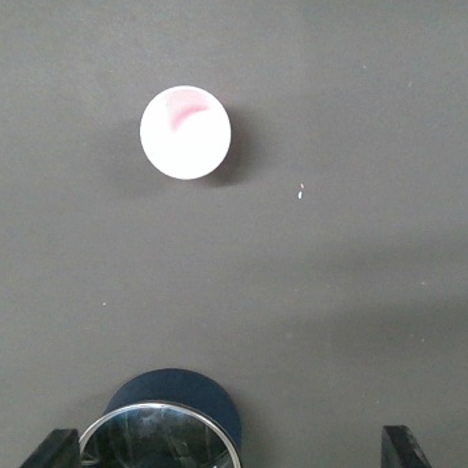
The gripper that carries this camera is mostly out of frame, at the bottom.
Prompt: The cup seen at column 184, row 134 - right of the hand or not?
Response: No.

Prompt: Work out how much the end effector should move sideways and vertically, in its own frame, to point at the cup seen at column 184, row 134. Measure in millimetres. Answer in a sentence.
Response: The sideways and vertical offset from the gripper's axis to the cup seen at column 184, row 134 is 65 millimetres left and 156 millimetres up.

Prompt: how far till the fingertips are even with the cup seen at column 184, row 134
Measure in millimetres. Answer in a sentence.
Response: Measured along the approach axis, the fingertips are short of the cup seen at column 184, row 134 by 326 millimetres.

